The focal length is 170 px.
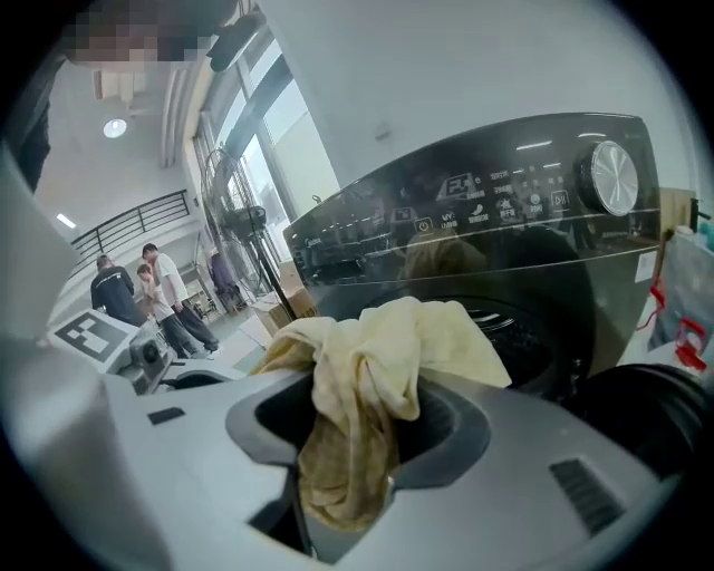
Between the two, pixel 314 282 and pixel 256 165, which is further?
pixel 256 165

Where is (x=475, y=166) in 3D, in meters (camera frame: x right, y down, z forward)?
(0.109, -0.106, 0.114)

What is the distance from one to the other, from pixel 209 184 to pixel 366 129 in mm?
3419

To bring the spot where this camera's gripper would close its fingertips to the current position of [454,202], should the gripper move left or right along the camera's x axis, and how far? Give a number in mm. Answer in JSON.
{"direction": "right", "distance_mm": 103}

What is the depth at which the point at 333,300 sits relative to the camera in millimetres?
331

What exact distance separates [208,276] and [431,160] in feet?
16.815

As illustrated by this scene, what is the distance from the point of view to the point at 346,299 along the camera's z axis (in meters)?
0.302

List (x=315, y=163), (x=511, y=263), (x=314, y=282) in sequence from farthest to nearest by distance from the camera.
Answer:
(x=315, y=163)
(x=314, y=282)
(x=511, y=263)

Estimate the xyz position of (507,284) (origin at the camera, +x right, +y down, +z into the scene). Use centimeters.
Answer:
(16.4, 0.2, 14.5)

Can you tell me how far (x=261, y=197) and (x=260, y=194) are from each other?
5.1cm

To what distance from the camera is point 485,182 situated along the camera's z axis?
11.6cm

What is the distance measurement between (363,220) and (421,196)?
7.7 cm

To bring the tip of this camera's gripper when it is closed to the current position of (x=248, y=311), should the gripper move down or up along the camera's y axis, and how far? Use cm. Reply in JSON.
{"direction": "down", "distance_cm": 51.2}

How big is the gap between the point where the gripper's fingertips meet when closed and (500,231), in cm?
17.8

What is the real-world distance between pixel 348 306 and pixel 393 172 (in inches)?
8.92

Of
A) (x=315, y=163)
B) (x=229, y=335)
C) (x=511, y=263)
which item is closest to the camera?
(x=511, y=263)

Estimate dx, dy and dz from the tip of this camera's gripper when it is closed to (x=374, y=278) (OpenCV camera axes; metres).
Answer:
(0.035, -0.060, 0.132)

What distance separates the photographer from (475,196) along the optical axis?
126 millimetres

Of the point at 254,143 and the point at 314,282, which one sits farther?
the point at 254,143

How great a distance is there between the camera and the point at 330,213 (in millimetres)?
233

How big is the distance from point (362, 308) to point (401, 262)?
0.120m

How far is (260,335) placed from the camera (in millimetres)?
1849

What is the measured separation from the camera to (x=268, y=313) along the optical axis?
1.099 m

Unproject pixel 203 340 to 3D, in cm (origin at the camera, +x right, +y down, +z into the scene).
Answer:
(-220.1, 83.7, 189.7)

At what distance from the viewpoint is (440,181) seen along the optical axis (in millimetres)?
138

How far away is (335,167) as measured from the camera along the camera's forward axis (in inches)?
36.93

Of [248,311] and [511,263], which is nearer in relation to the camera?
[511,263]
